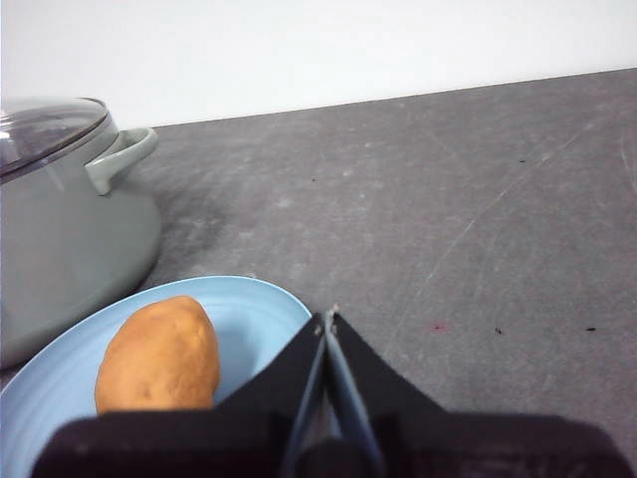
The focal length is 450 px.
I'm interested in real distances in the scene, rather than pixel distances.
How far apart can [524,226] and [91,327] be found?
34.2 cm

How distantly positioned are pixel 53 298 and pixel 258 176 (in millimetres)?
295

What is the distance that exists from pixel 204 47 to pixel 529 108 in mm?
507

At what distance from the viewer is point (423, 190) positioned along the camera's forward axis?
0.453 meters

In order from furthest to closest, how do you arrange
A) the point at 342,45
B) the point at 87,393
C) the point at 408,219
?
the point at 342,45 > the point at 408,219 > the point at 87,393

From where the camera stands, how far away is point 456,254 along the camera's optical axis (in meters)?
0.356

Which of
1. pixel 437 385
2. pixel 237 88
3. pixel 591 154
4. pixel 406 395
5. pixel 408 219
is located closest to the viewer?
pixel 406 395

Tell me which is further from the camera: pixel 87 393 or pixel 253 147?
pixel 253 147

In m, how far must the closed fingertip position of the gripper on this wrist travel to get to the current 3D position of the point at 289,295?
0.180

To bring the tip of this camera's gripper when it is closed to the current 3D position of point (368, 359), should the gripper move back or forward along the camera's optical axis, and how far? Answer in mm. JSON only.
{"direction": "back", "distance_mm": 34}

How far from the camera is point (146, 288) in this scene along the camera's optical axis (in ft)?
1.285

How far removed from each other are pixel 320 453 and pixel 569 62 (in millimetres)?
748

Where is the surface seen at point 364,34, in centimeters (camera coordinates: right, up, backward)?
(5.9, 31.1, -68.9)

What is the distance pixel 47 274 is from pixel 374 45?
1.878ft

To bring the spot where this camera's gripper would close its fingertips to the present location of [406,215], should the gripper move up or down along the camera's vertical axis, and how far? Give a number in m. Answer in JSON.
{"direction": "up", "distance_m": 0.046}

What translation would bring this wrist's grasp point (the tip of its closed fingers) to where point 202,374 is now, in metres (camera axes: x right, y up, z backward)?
(-0.067, -0.049, -0.111)

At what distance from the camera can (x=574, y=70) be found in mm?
668

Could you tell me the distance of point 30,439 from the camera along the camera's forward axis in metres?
0.265

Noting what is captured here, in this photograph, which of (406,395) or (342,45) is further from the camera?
(342,45)

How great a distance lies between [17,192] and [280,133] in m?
0.439

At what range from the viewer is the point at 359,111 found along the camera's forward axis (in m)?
0.711

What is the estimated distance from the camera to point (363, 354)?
4.04 inches

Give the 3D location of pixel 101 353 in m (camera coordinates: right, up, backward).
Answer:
(-0.158, -0.081, -0.317)

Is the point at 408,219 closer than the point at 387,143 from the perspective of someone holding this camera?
Yes

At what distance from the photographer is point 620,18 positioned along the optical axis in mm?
619

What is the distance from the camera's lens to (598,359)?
25.3 centimetres

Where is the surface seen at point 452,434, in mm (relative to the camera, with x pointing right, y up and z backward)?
(15, -24, -55)
